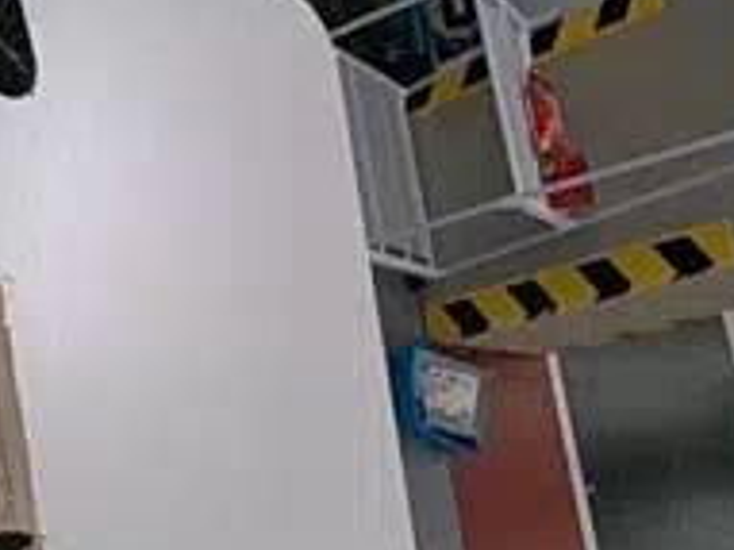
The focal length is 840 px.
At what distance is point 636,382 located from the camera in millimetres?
3887

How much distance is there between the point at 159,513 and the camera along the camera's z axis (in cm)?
31.2

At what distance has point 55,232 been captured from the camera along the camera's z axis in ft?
1.020

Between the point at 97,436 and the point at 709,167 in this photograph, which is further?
the point at 709,167

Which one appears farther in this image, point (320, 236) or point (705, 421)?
point (705, 421)

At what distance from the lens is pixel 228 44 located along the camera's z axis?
0.433 m

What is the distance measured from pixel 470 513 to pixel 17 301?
2.079 m

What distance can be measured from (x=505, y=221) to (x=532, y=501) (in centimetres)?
99.0

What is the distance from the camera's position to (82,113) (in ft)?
1.112

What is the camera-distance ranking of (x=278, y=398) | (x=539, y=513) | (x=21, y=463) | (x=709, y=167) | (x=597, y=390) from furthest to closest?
(x=597, y=390)
(x=539, y=513)
(x=709, y=167)
(x=278, y=398)
(x=21, y=463)

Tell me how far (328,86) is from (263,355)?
0.630 feet

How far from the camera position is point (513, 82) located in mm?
1913

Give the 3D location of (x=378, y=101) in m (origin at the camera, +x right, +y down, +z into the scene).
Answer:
(0.031, -0.456, 2.230)

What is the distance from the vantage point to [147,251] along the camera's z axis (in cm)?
34.6

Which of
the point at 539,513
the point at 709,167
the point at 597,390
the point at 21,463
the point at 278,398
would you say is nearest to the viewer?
the point at 21,463

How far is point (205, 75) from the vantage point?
0.412 meters

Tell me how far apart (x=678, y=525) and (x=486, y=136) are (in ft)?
8.107

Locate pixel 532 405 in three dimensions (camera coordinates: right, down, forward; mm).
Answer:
(554, 440, 2775)

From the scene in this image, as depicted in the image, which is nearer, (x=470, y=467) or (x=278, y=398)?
(x=278, y=398)

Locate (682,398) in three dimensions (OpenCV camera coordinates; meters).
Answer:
(1.715, 0.673, 4.491)

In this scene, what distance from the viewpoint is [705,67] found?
1914 millimetres

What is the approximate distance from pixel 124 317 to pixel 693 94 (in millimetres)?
1852

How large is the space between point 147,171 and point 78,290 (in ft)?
0.234
